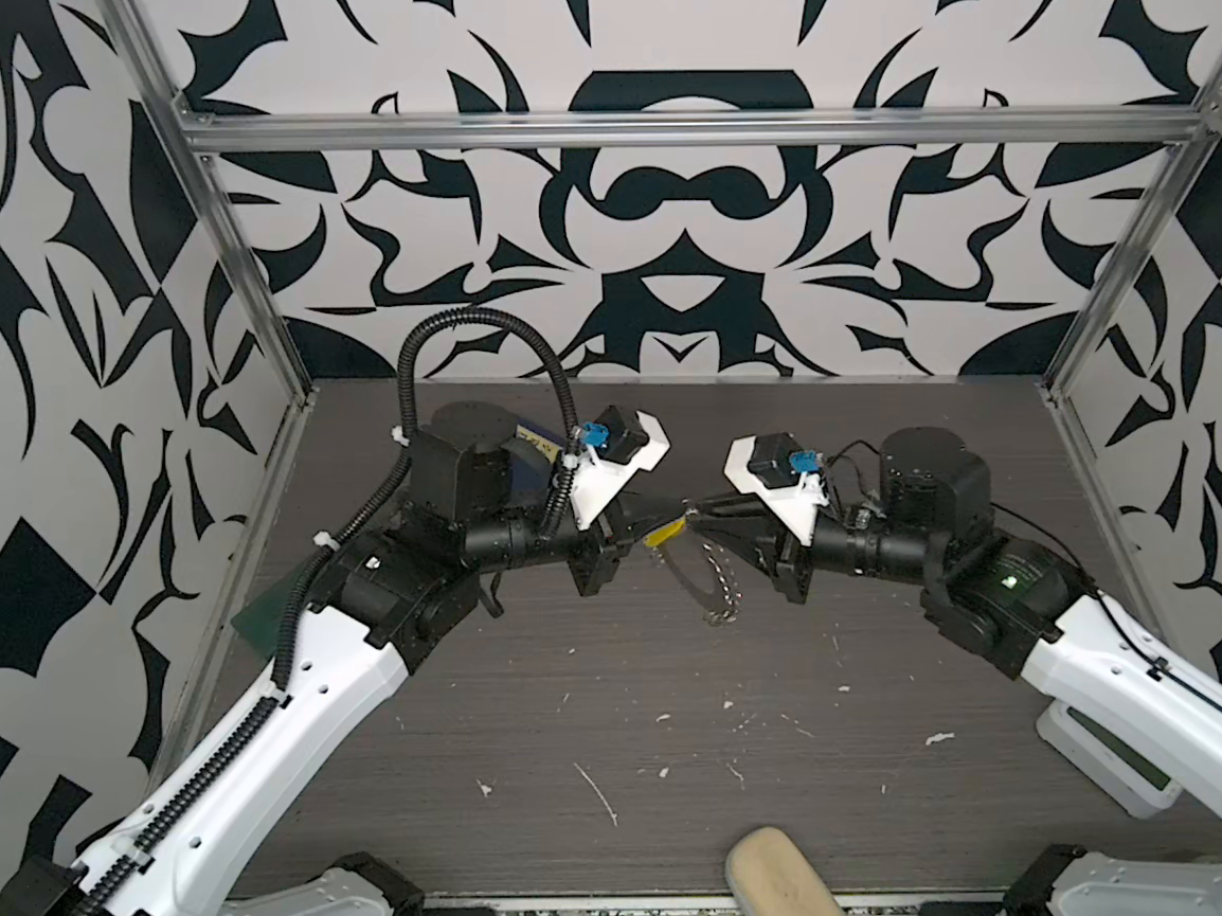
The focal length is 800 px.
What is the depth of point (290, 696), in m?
0.455
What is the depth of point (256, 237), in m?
1.074
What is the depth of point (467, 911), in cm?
77.1
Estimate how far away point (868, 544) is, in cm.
58.9
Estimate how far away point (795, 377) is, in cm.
127.0
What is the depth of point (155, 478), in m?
0.932
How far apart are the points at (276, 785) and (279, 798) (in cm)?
2.9
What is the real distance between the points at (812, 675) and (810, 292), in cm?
54.4
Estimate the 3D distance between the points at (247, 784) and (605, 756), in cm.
50.4
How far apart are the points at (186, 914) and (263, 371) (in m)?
0.920
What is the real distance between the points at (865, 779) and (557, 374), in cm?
59.6
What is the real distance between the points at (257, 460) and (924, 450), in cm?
100.2
